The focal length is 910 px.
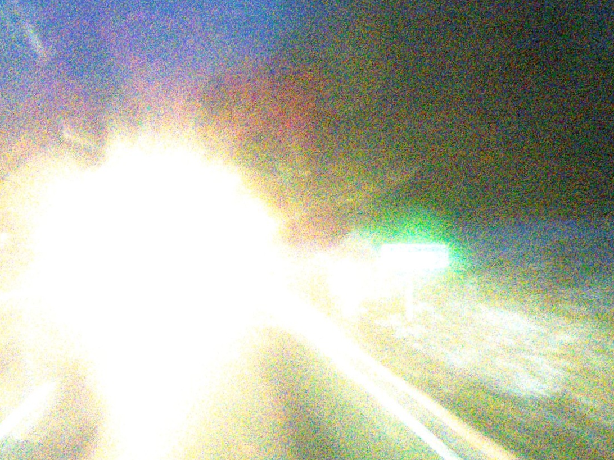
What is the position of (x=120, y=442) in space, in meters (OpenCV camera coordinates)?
(-1.41, 1.53, 6.77)

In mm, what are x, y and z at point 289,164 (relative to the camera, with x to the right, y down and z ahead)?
(-1296, -4571, 66515)

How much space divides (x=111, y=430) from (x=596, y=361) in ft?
15.3

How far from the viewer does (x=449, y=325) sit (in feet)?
51.3

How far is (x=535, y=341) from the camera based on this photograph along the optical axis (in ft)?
34.4

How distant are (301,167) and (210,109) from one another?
25.3 ft

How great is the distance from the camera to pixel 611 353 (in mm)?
8844

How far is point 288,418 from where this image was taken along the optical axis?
780 cm

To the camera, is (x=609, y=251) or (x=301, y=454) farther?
(x=609, y=251)

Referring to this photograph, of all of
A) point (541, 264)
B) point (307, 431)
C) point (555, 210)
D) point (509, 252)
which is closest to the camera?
point (307, 431)

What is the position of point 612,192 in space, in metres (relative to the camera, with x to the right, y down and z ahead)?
(4.91, -0.57, 15.16)

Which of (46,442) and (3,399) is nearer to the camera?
(46,442)

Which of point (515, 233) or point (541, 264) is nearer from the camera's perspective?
point (541, 264)

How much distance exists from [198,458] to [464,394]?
3494 mm

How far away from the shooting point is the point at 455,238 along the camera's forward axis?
15733 millimetres

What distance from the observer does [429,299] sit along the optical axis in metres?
15.7

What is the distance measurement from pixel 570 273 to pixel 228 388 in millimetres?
5028

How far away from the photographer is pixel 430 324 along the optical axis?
15.6m

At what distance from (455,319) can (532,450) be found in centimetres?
912

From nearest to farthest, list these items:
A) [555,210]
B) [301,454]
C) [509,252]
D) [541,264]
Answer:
[301,454], [541,264], [509,252], [555,210]

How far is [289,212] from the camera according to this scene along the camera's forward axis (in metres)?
66.6

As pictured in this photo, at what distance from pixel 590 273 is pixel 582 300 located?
0.79 meters

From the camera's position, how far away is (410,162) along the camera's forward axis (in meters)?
15.8
